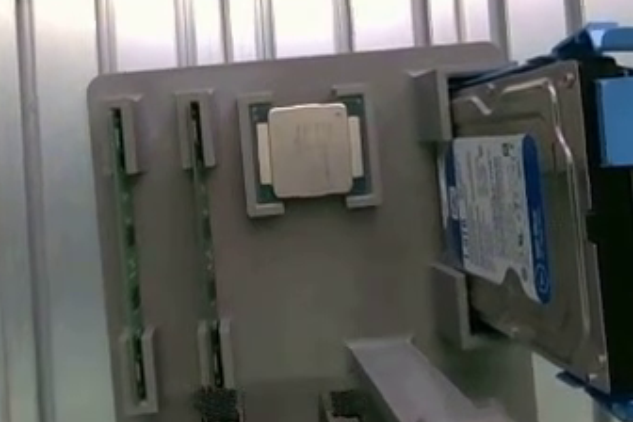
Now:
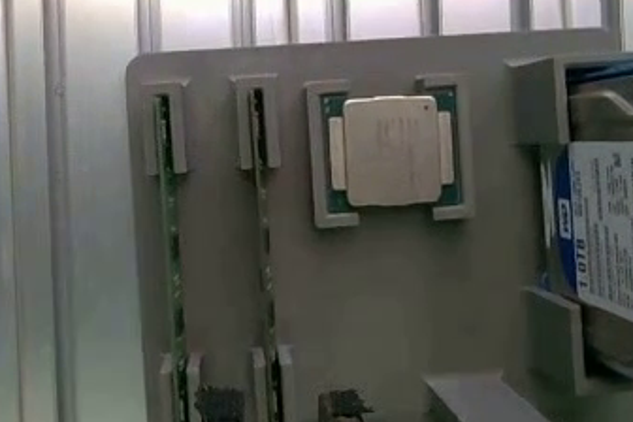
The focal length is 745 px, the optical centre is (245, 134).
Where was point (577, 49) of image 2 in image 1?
[461, 61]
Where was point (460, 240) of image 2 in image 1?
[372, 224]
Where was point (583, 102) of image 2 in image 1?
[459, 105]
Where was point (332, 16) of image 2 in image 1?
[262, 37]
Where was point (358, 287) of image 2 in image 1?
[287, 266]
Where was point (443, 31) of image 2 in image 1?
[356, 47]
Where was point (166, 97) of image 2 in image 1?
[118, 110]
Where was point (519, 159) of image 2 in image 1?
[421, 154]
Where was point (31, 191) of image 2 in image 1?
[10, 192]
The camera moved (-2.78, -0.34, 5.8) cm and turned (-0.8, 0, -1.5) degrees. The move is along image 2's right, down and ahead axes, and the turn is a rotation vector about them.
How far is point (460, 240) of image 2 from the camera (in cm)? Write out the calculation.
In image 1: (372, 224)
Lens distortion: small
With the camera's turn undone = (372, 224) rotated by (0.8, 0, 1.5) degrees = (370, 217)
Parallax in x = 370 - 460 = -90 px
Pixels from centre = 370 - 245 = 125 px
Depth = (focal length × move right - pixels from centre × move ahead) / parallax = (745 × (-2.78) - 125 × 5.8) / (-90) = (-2071.1 - 725) / (-90) = -2796.1 / (-90) = 31.1 cm
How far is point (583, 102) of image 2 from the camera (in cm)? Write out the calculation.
In image 1: (459, 105)
Lens distortion: small
With the camera's turn undone = (459, 105) rotated by (0.8, 0, 1.5) degrees = (460, 100)
Parallax in x = 460 - 583 = -123 px
Pixels from centre = 460 - 245 = 215 px
Depth = (focal length × move right - pixels from centre × move ahead) / parallax = (745 × (-2.78) - 215 × 5.8) / (-123) = (-2071.1 - 1247) / (-123) = -3318.1 / (-123) = 27.0 cm
